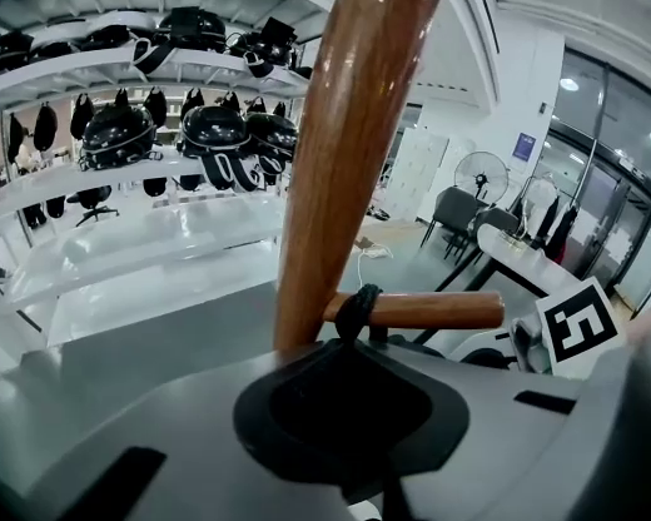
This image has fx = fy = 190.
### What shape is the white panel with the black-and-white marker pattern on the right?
Square

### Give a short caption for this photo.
Wooden tonfa-like baton in a room with helmet shelves

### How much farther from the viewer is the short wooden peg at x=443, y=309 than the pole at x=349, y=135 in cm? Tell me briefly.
Just about 4.4 centimeters.

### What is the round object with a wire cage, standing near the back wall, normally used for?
It is a fan, used to blow air and keep people cool.

